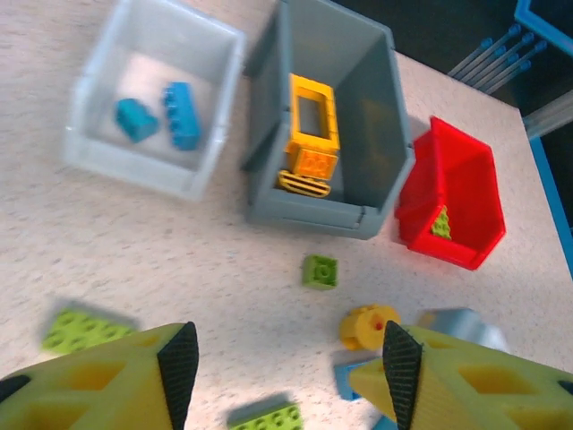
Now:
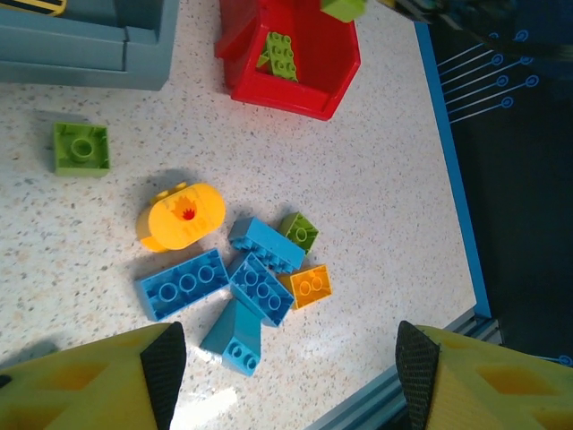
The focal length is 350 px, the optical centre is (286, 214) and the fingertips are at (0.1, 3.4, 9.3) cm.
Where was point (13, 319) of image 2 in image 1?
[270, 373]
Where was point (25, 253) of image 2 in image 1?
[281, 331]
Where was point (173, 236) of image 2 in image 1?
[369, 339]
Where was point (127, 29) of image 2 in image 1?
[364, 207]
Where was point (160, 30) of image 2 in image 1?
[382, 208]
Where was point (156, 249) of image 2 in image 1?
[350, 347]
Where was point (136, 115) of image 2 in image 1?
[347, 253]
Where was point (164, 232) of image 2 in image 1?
[363, 335]
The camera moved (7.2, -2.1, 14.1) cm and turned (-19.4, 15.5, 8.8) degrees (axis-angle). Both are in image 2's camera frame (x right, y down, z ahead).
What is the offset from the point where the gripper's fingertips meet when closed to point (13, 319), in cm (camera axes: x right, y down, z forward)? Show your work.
Match in image 1: (270, 373)
Lens distortion: small
Corrected for the turn = (270, 373) rotated by (19.4, -15.5, -8.8) degrees = (192, 256)
Parallax in x = 192 - 13 = 179 px
Pixels from centre = 192 - 286 = -94 px
Depth = (focal length * move right - pixels from centre * move ahead) / parallax = (350 * 7.2 - (-94) * 14.1) / 179 = (2520 - (-1325.4)) / 179 = 3845.4 / 179 = 21.5 cm
Right of the camera ~ -17.0 cm
Down from the camera ~ 6.5 cm
From the fingertips = (right, down, depth) - fingertips = (-17.0, 6.5, 21.5) - (0.1, 3.4, 9.3) = (-17.1, 3.1, 12.2) cm
Between the fingers? no
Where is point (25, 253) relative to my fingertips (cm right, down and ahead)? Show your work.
Match in image 1: (281, 331)
Lens distortion: small
Corrected for the turn = (281, 331) rotated by (19.4, -15.5, -8.8) degrees = (195, 217)
Parallax in x = 195 - 25 = 170 px
Pixels from centre = 195 - 286 = -91 px
Depth = (focal length * move right - pixels from centre * move ahead) / parallax = (350 * 7.2 - (-91) * 14.1) / 170 = (2520 - (-1283.1)) / 170 = 3803.1 / 170 = 22.4 cm
Right of the camera ~ -17.0 cm
Down from the camera ~ 2.6 cm
From the fingertips = (right, down, depth) - fingertips = (-17.0, 2.6, 22.4) - (0.1, 3.4, 9.3) = (-17.1, -0.8, 13.1) cm
Between the fingers? no
